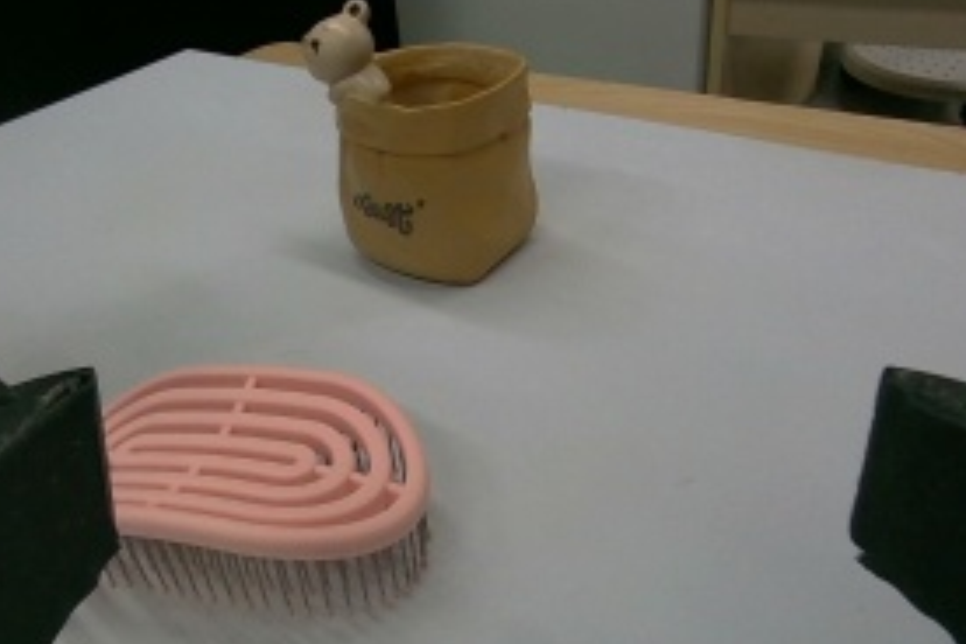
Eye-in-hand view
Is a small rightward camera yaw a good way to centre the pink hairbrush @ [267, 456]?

no

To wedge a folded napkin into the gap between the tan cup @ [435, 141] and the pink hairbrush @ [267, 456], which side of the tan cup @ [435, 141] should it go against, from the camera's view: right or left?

left

